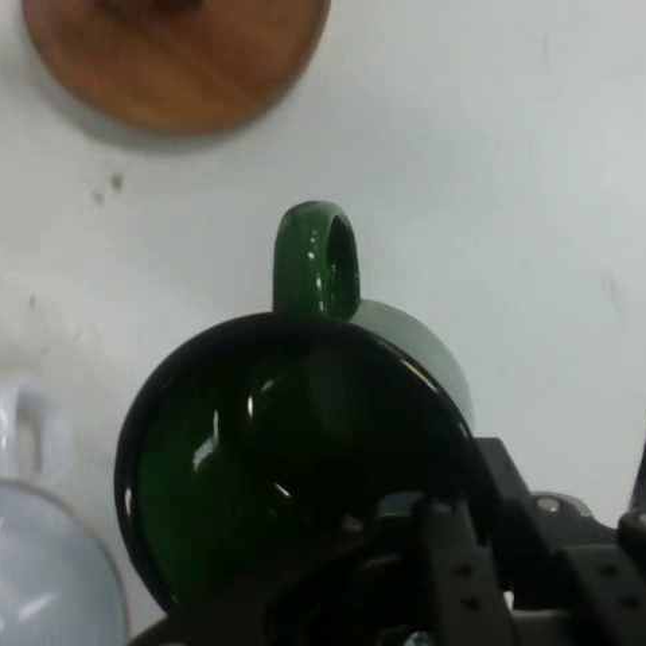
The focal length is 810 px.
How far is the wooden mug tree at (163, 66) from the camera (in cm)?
39.4
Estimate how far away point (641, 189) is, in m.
0.393
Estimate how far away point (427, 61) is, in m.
0.401
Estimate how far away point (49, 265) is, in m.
0.400
